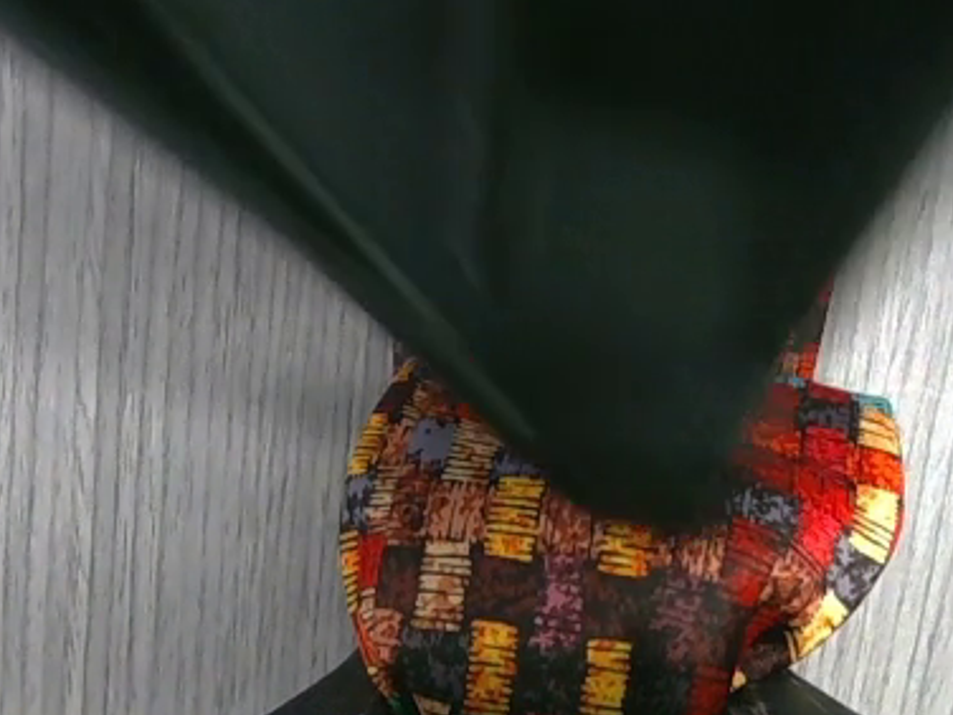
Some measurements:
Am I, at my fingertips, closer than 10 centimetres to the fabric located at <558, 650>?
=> Yes
